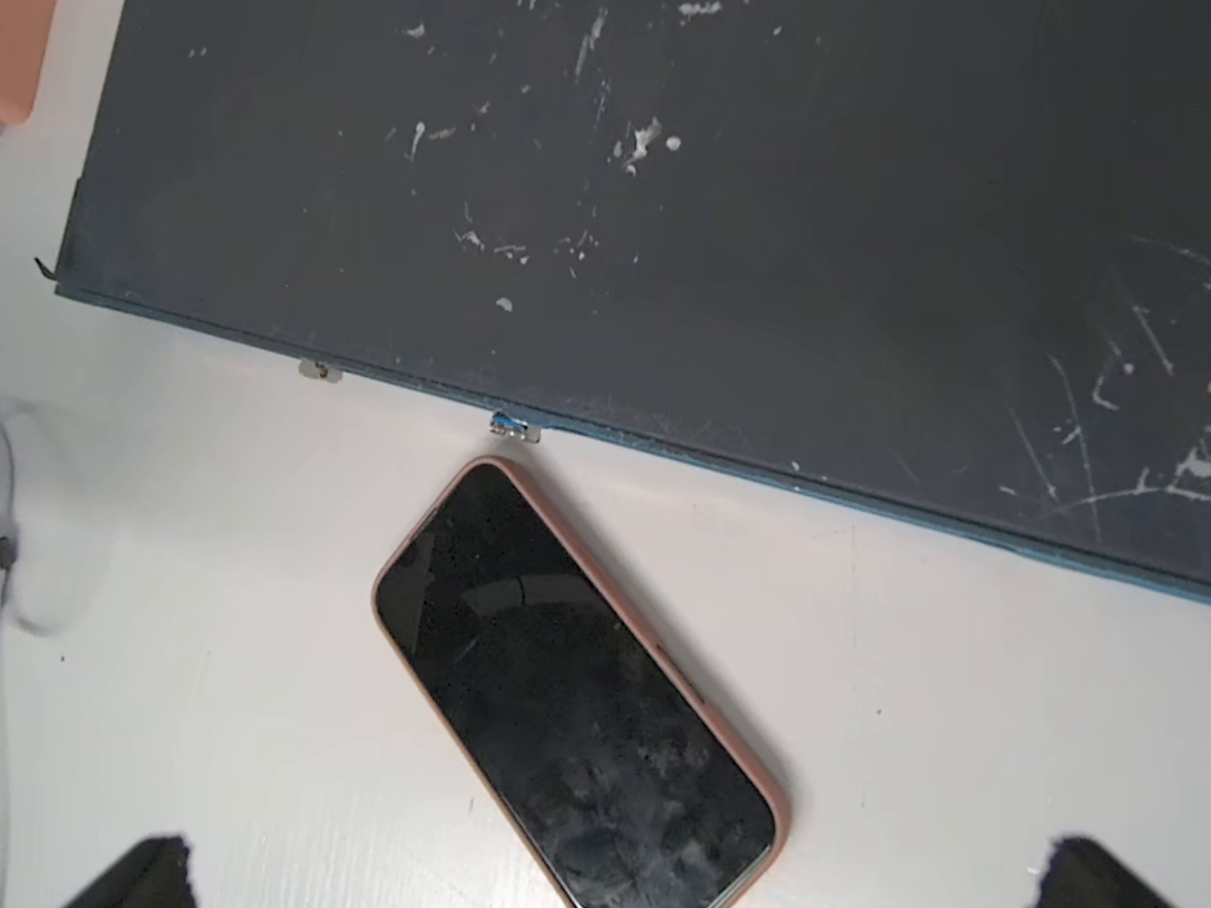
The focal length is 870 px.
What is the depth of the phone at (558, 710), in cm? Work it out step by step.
True size ≈ 14.9 cm
Edges: (412, 535), (723, 907)
Size in the image = √((723 - 412)² + (907 - 535)²) = 485 px
Distance from the camera = focal length · true size / size in the image = 870 · 14.9 / 485 = 26.7 cm
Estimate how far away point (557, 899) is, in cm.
28.5
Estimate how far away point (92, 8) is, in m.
0.44
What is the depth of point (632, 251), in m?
0.25
